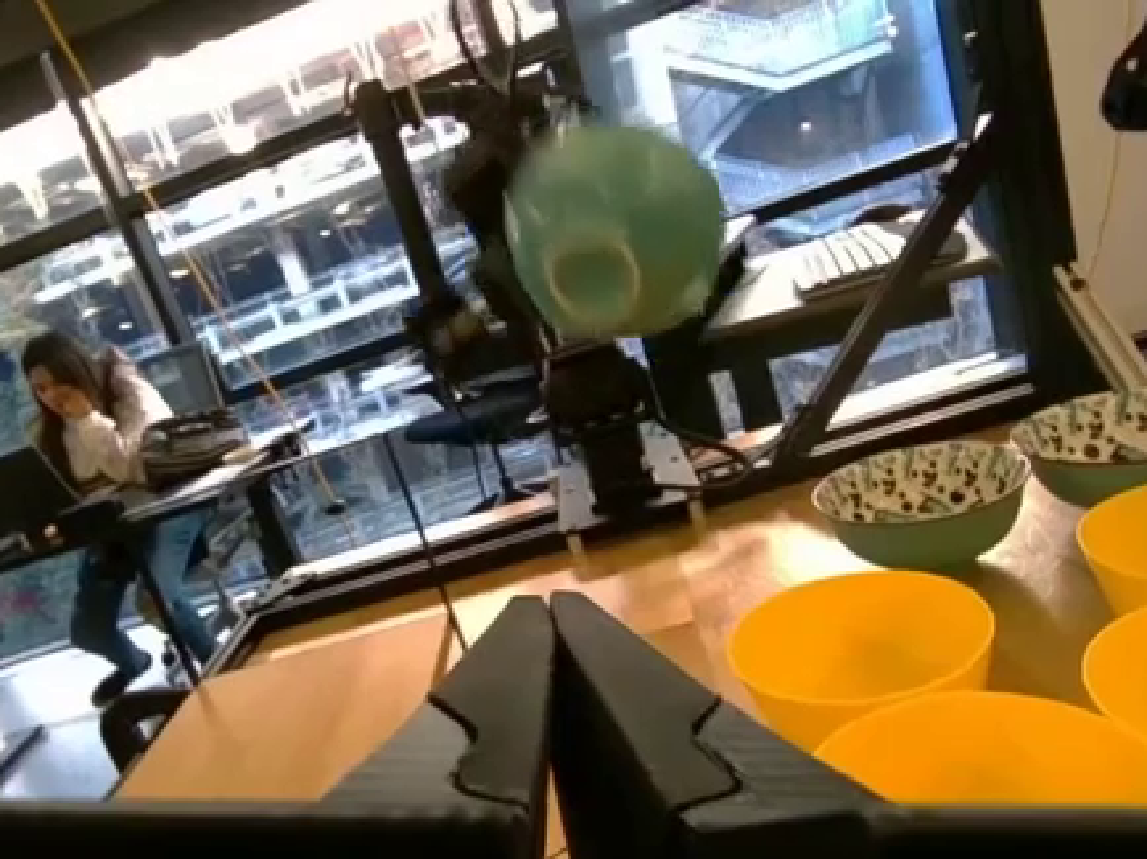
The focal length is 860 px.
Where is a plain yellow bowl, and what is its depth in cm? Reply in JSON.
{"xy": [868, 638], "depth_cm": 43.0}
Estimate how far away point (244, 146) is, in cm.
304.2
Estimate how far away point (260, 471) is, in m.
2.074
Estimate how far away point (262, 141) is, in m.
3.038
